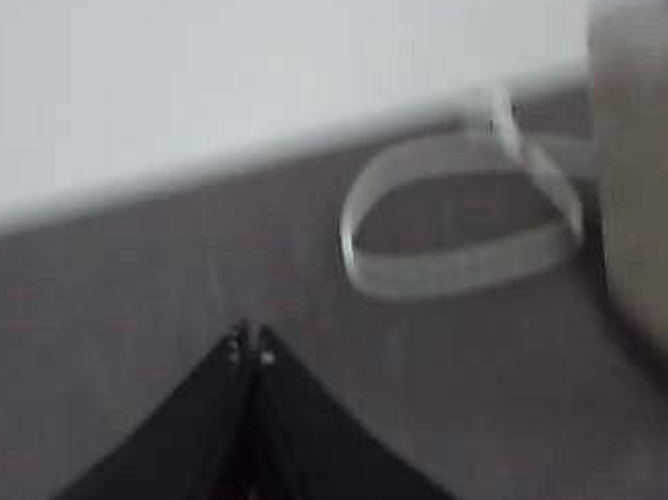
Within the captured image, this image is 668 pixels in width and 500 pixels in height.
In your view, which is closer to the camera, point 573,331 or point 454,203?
point 573,331

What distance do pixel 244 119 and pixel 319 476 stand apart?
0.711 m

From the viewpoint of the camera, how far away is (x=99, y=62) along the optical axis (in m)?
0.726

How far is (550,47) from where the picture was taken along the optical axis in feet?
2.791

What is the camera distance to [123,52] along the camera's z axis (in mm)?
728

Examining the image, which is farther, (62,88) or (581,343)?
(62,88)

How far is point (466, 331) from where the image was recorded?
52.1cm

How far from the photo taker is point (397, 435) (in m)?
0.460

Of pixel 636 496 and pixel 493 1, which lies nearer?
pixel 636 496

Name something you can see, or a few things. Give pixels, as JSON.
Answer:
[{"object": "white cord", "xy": [460, 219]}]

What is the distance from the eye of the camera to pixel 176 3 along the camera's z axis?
723 mm

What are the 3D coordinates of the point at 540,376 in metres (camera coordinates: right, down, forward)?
(0.101, 0.062, 0.480)

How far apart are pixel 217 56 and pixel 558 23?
314mm

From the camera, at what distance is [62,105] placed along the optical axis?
734 millimetres

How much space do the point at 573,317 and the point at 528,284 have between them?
0.040 m

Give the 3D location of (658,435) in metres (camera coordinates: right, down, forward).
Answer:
(0.140, 0.080, 0.429)

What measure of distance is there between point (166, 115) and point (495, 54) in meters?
0.301

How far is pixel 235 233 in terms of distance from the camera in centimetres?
67.1
